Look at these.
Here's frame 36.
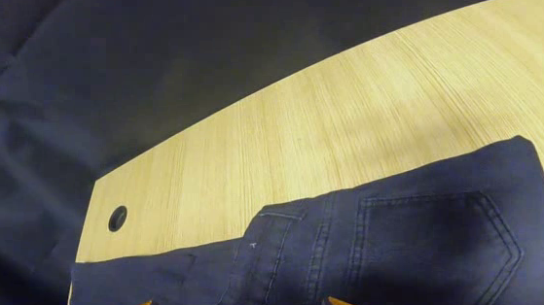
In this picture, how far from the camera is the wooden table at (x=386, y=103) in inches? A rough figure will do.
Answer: Roughly 13 in from the viewpoint.
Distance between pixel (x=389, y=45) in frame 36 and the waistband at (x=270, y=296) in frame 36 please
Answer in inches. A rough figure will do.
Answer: It's about 15 in.
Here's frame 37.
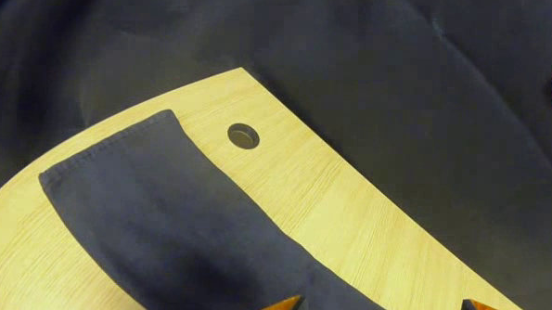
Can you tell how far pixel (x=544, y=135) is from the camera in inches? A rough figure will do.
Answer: About 13 in.
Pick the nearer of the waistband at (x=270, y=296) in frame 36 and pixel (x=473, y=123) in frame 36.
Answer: It's the waistband at (x=270, y=296) in frame 36.
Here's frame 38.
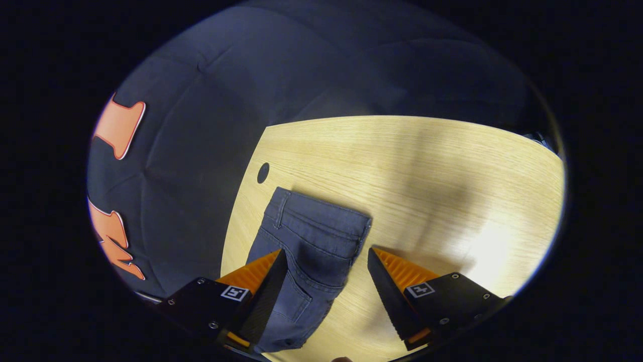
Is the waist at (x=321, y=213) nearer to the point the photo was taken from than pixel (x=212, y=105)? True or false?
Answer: True.
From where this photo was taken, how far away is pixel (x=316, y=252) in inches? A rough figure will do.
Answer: It's about 6 in away.
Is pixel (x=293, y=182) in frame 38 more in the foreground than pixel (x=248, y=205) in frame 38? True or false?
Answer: True.
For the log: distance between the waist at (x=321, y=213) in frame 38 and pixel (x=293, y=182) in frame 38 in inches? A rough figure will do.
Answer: ~4 in
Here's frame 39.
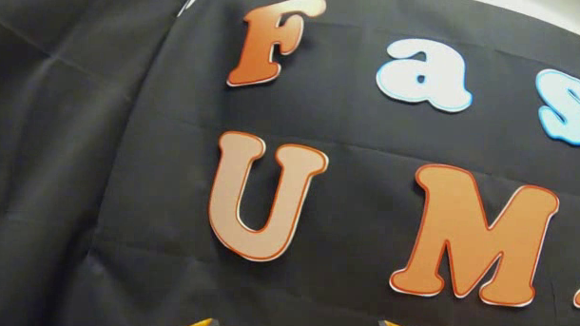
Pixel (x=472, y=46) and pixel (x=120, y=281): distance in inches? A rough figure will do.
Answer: Roughly 42 in in a straight line.
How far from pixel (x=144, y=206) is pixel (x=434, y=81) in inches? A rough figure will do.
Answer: Roughly 28 in in a straight line.
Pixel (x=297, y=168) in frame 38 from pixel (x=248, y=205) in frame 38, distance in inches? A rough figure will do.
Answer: approx 7 in
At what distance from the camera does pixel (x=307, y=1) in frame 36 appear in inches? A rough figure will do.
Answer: The depth is 13 in.
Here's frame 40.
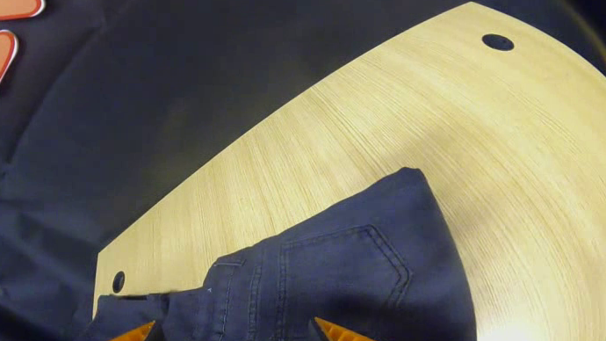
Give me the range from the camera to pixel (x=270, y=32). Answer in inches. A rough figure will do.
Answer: The depth is 13 in.
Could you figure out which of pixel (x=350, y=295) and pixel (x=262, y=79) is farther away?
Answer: It's pixel (x=262, y=79).
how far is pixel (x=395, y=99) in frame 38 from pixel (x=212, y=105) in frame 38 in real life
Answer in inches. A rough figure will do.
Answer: About 23 in apart.
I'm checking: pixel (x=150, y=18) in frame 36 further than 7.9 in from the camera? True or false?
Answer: True.
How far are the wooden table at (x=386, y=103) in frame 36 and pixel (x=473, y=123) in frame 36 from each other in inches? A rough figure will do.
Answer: 4 in
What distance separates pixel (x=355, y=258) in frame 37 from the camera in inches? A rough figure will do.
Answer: Close to 18 in.
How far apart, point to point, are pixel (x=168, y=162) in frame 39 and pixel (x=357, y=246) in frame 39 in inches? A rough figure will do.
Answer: They're about 19 in apart.
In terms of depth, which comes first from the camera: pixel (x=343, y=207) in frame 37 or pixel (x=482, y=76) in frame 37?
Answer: That's pixel (x=482, y=76) in frame 37.
